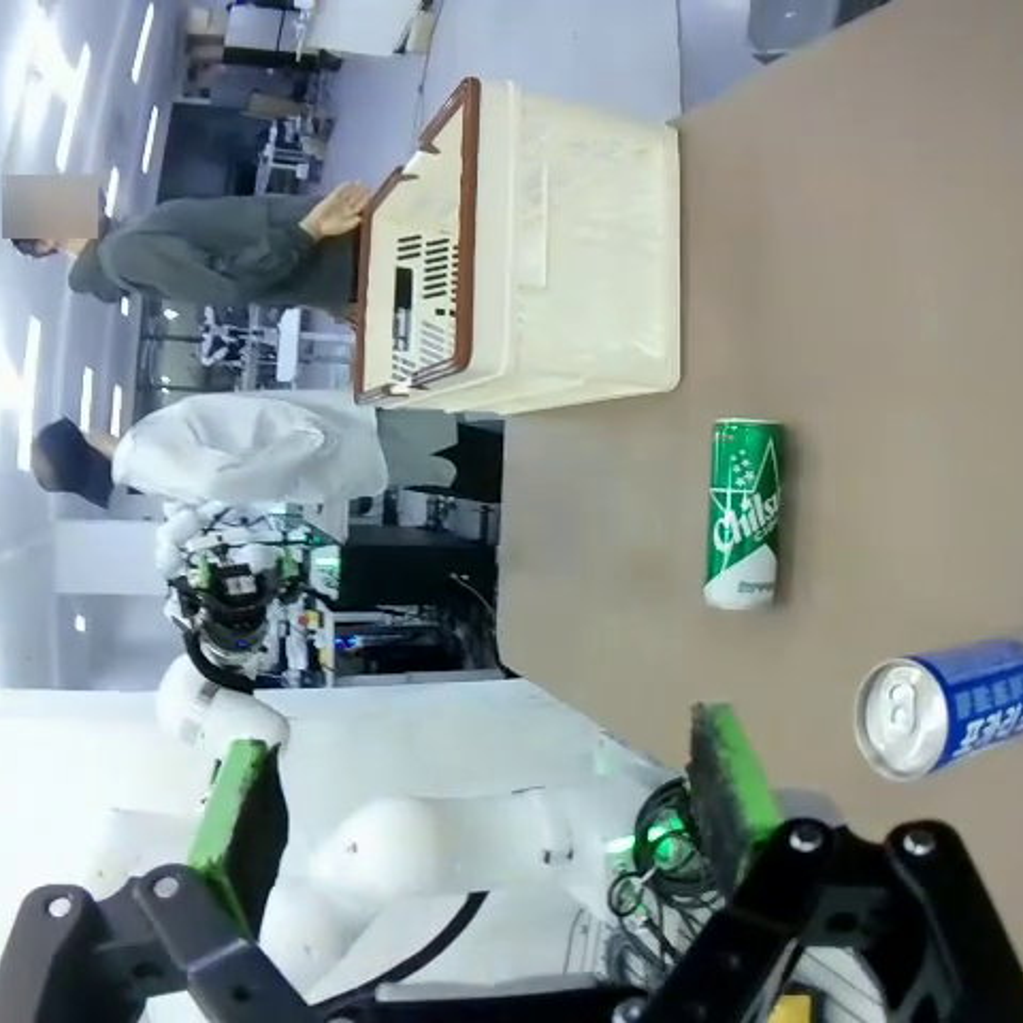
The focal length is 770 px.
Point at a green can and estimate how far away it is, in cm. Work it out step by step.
Position in the image: (747, 446)
Edges: (739, 607), (750, 420)
Size in the image = sqrt((750 - 739)^2 + (607 - 420)^2) = 187 px
Real size ≈ 13.1 cm
Depth = focal length * real size / size in the image = 770 * 13.1 / 187 = 53.9 cm
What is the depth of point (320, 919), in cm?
73.1
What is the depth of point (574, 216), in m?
0.582
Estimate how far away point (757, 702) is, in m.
0.550
